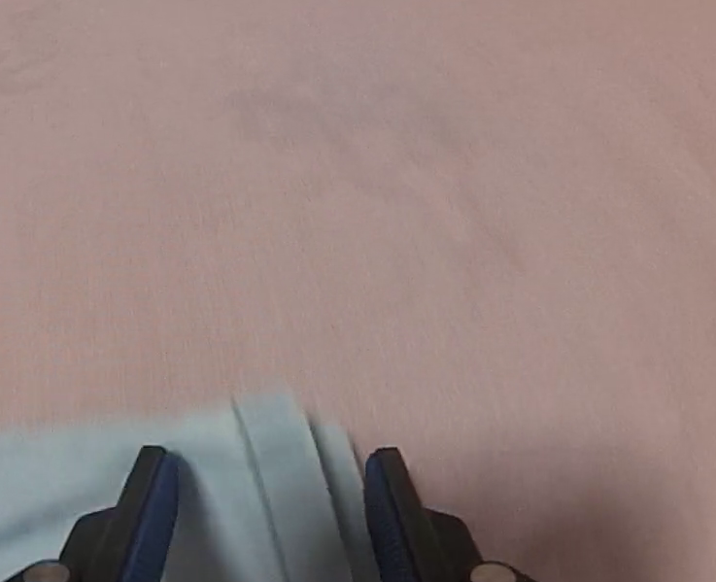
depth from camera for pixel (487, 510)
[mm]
Roughly 115 millimetres.
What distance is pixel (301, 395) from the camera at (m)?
0.133 metres or so.
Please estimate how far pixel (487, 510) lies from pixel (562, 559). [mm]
Just about 19 millimetres.
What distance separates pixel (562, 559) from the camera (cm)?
Around 10.7 centimetres.
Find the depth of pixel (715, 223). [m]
Estimated at 0.155 metres.
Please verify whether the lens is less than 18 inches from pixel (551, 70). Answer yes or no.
yes
